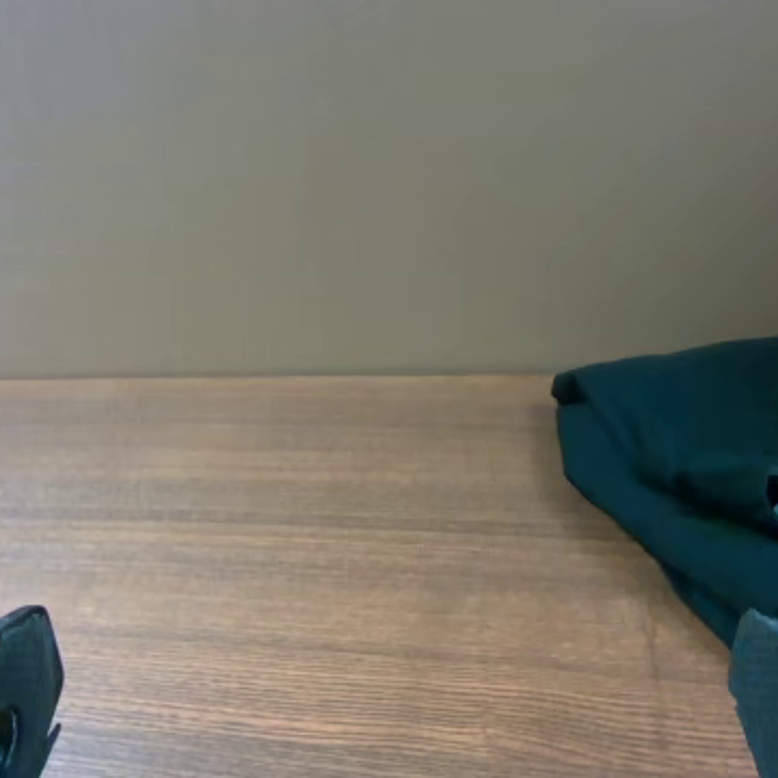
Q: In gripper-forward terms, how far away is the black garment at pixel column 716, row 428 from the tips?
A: 31.1 cm along the approach axis.
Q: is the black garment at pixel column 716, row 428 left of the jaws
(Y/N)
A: N.
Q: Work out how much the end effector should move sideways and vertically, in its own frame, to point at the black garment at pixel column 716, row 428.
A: You'd move 18.6 cm to the right and 13.1 cm down.
